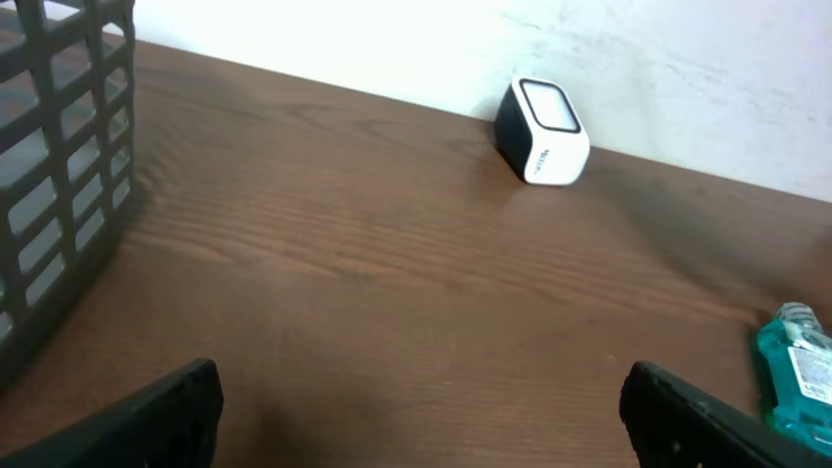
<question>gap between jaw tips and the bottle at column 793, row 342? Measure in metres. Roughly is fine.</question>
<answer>0.41</answer>
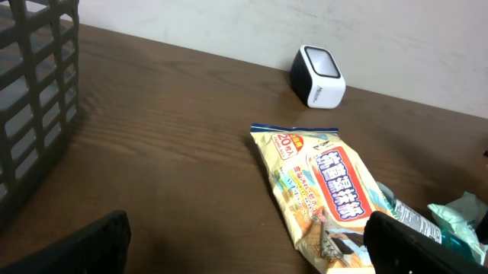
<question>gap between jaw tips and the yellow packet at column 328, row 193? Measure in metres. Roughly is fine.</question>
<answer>0.20</answer>
